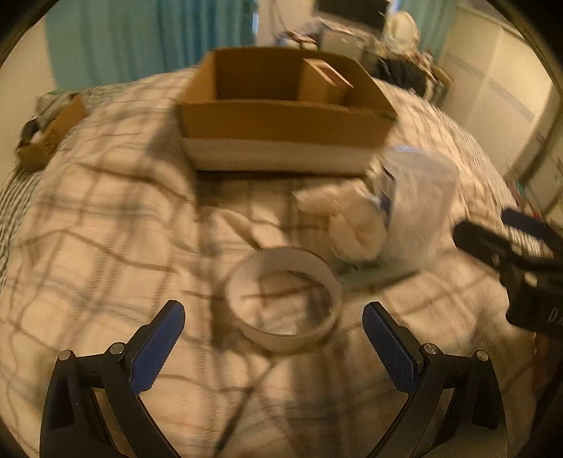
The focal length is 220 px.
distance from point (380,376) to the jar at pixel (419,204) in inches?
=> 4.4
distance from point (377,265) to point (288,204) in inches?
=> 4.3
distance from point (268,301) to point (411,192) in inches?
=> 5.5
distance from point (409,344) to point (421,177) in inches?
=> 4.4
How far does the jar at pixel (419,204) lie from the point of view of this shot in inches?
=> 4.8
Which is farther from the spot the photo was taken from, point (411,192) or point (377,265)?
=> point (377,265)
